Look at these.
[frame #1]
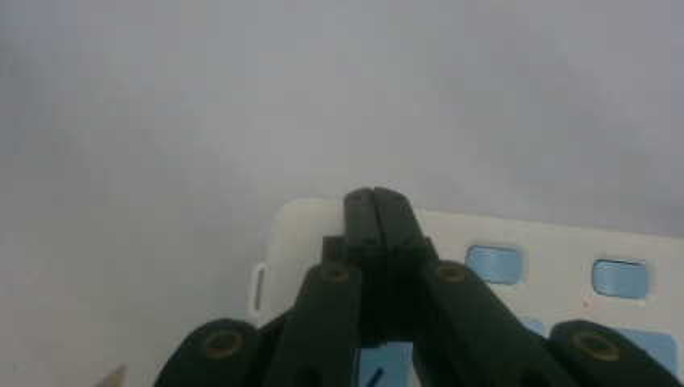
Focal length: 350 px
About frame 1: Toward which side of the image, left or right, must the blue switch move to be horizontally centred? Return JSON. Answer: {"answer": "left"}
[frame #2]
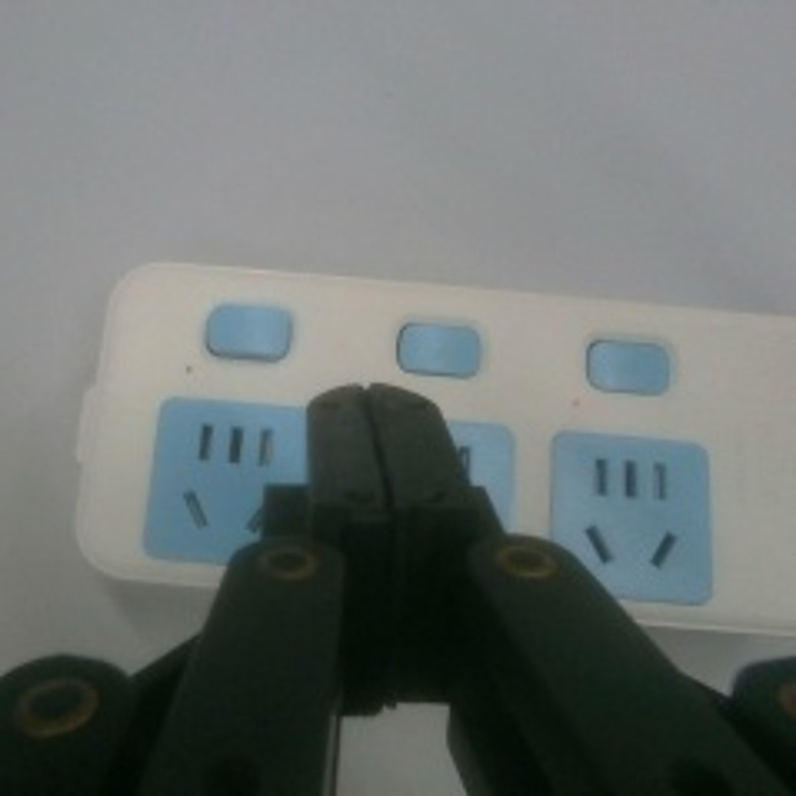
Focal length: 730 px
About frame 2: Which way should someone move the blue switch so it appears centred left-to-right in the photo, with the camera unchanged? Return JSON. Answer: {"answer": "right"}
